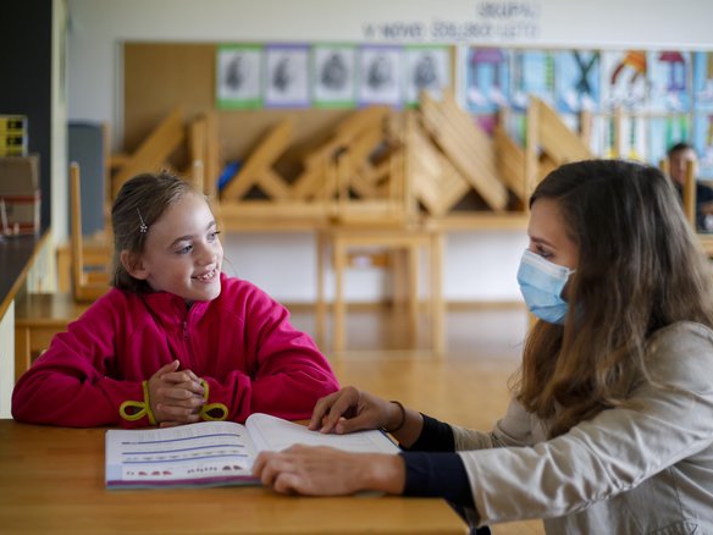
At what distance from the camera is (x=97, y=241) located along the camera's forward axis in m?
5.67

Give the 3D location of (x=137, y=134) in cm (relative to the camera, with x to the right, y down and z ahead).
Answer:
(-147, -89, 737)

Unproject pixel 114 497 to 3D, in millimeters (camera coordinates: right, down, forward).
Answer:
(-244, 232, 1110)

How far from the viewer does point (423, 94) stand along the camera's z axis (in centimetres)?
734

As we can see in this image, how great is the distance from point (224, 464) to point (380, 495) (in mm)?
188

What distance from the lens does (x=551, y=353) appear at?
1.48 meters

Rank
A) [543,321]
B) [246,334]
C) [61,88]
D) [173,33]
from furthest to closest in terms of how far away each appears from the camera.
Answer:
[173,33] > [61,88] > [246,334] > [543,321]

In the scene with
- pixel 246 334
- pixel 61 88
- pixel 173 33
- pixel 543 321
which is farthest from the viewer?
pixel 173 33

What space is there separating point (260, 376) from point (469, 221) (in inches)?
218

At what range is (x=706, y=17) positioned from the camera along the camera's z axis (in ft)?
24.6

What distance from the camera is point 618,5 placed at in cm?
758

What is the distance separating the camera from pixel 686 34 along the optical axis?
25.0 feet

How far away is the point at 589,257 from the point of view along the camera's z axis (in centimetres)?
131

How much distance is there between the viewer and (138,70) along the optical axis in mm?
7321

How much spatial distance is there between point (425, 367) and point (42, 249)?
2.09m

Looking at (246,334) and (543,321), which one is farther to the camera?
(246,334)

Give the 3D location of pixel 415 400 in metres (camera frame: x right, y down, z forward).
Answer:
(0.25, 0.56, 4.63)

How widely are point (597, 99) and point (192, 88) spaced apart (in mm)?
2819

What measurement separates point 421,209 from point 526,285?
624 centimetres

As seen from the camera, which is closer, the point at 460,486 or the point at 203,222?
the point at 460,486

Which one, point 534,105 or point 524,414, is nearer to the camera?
point 524,414

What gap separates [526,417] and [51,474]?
2.14ft

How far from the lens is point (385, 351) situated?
19.5 feet
